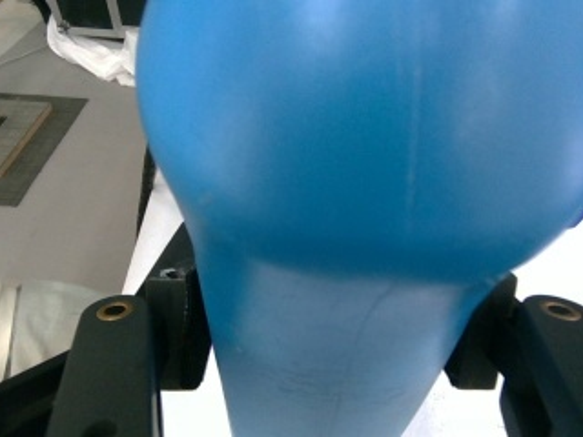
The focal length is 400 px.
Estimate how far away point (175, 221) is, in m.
0.341
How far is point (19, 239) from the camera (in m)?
1.106
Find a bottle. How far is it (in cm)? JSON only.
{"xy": [378, 132], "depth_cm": 3.7}
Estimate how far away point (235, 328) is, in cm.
6.3
